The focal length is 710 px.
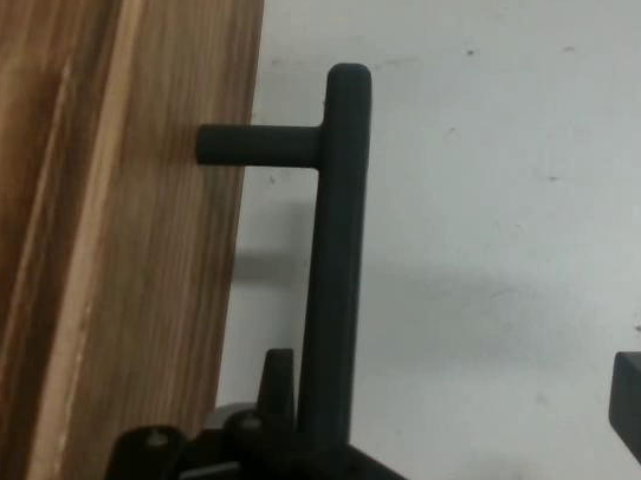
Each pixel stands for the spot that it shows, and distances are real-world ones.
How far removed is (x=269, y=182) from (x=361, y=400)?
0.103 metres

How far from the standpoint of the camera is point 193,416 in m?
0.247

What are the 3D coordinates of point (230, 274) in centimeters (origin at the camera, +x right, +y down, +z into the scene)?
(-3.8, 1.5, 29.7)

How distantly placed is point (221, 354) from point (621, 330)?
0.155 meters

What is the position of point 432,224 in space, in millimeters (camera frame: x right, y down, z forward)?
(46, -7, 296)

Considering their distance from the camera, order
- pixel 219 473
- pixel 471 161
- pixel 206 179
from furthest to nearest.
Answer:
pixel 471 161
pixel 206 179
pixel 219 473

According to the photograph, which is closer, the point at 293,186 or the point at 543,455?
the point at 543,455

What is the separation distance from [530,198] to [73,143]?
19.2 cm

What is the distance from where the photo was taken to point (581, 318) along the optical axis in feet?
0.897

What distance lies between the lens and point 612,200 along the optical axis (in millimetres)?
286

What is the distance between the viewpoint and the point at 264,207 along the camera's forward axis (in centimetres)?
31.1

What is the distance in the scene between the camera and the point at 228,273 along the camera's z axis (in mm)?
294

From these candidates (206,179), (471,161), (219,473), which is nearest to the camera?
(219,473)

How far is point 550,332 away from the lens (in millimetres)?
273

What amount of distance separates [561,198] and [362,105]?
10.7 centimetres

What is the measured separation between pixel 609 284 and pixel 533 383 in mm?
49

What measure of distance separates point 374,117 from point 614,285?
0.399 ft

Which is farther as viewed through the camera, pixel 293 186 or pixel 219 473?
pixel 293 186

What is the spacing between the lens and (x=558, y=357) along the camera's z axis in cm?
27.0

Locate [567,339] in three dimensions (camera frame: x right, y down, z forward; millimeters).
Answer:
(94, 38, 272)

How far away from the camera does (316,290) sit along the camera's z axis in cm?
20.9

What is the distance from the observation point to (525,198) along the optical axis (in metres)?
0.292

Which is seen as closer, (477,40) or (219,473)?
(219,473)
